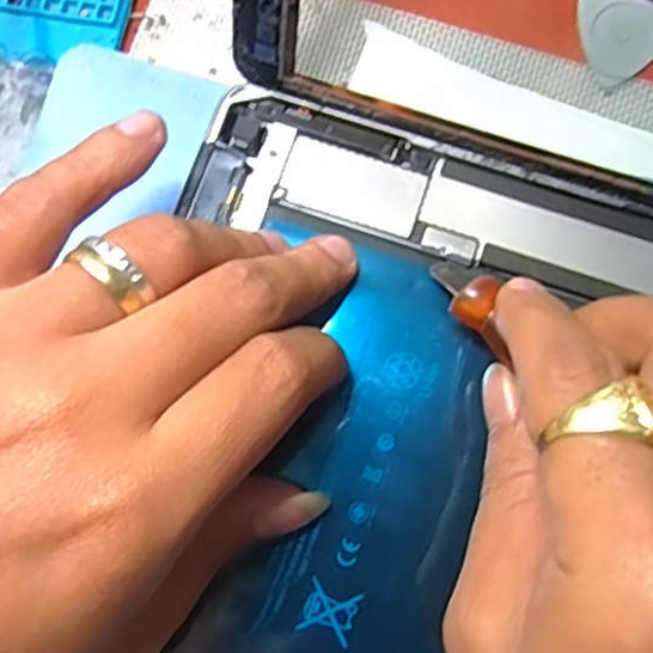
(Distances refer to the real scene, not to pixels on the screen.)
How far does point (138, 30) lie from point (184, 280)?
4.66 inches

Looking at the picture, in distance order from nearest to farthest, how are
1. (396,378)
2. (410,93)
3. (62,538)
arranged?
(62,538) → (396,378) → (410,93)

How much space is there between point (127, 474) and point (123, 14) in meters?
0.163

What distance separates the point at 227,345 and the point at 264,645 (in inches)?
3.41

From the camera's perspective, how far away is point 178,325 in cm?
15.2

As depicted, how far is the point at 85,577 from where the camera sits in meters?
0.134

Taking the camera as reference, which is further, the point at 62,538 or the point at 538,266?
the point at 538,266

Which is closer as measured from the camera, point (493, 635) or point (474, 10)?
point (493, 635)

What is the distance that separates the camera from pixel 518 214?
21.0 centimetres

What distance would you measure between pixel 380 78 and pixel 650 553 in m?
0.168

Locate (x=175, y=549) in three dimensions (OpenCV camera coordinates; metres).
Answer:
(-0.030, 0.045, 0.146)

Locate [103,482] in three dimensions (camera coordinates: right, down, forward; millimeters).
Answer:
(-41, 29, 135)

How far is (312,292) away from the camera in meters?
0.185

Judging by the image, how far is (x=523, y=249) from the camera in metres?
0.209

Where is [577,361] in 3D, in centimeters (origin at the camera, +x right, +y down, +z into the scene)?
(5.0, 0.7, 14.0)

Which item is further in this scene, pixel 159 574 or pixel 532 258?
pixel 532 258

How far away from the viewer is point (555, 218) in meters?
0.209

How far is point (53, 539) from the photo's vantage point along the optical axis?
0.132 metres

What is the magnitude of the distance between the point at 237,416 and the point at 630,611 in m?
0.081

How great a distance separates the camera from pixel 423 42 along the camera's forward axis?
232 millimetres

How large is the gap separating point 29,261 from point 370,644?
0.128 m

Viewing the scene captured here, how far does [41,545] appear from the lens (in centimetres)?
13.2

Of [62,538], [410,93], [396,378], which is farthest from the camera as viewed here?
[410,93]
